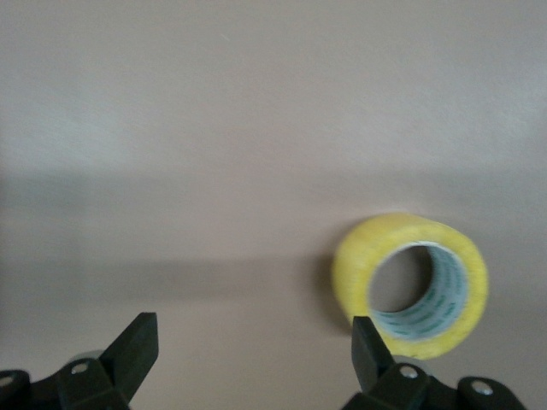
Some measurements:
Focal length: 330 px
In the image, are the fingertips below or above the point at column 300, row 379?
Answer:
above
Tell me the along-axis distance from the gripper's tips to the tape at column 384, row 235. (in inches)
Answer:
about 3.1 in
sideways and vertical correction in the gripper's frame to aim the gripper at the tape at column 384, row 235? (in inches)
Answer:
right 3.5 in and up 1.4 in
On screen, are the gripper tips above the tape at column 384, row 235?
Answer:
no
